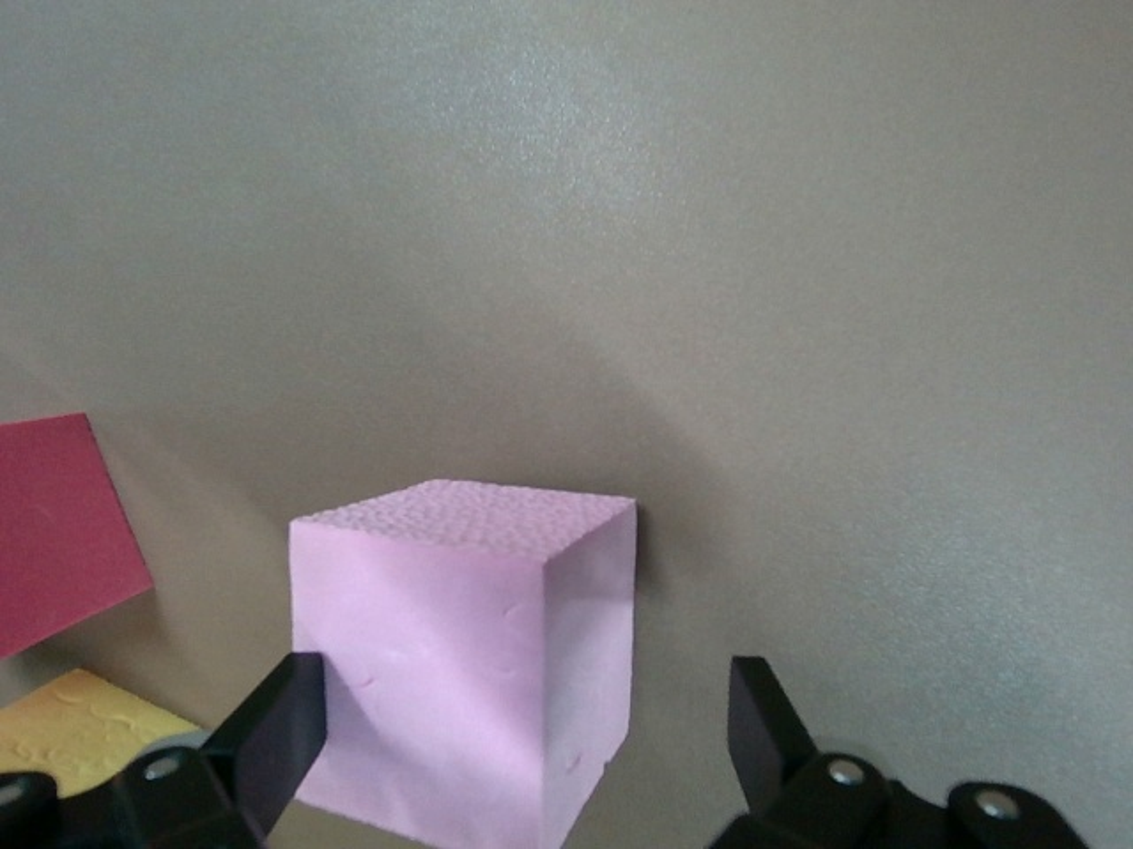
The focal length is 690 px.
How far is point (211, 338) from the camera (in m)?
0.200
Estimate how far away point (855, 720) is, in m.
0.189
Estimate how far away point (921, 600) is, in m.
0.182
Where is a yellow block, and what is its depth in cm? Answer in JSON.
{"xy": [80, 726], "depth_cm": 20.3}
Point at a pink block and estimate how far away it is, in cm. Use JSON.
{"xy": [466, 609], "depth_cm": 13.5}
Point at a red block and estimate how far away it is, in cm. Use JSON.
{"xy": [73, 561], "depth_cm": 19.3}
